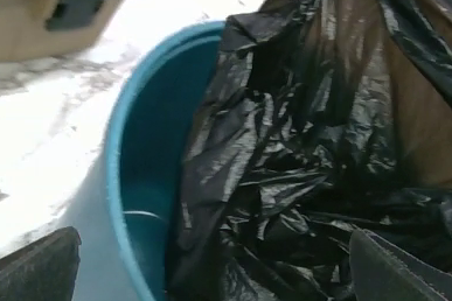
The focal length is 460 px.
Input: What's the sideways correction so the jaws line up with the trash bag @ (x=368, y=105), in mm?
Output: Around 73 mm right.
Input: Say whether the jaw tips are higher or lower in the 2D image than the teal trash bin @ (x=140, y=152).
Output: In the 2D image, the jaw tips appear lower than the teal trash bin @ (x=140, y=152).
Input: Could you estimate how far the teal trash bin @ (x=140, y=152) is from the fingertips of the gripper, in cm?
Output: The teal trash bin @ (x=140, y=152) is 28.8 cm away.
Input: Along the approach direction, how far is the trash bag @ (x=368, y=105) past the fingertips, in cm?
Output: Looks like 9.2 cm.
